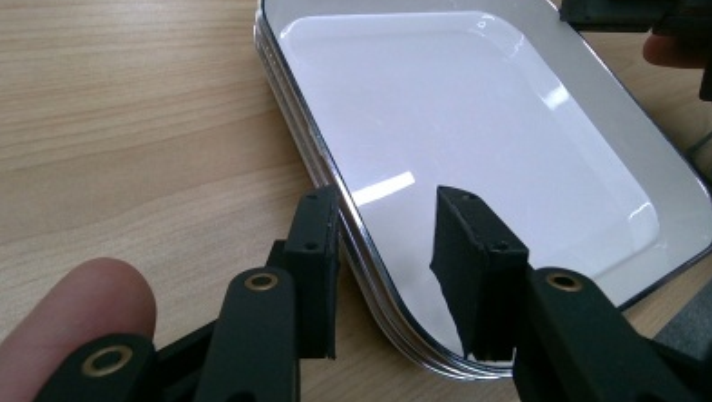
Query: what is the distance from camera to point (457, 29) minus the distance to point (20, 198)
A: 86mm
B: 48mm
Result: A: 86mm
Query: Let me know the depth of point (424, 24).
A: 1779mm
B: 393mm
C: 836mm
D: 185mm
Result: D: 185mm
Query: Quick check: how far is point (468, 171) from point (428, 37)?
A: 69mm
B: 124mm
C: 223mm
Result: A: 69mm
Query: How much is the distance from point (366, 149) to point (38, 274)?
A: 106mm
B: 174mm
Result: A: 106mm
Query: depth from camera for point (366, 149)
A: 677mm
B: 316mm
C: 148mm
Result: C: 148mm
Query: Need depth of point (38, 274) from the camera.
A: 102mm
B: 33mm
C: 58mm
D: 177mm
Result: A: 102mm
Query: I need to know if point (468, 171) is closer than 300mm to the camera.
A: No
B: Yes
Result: B: Yes
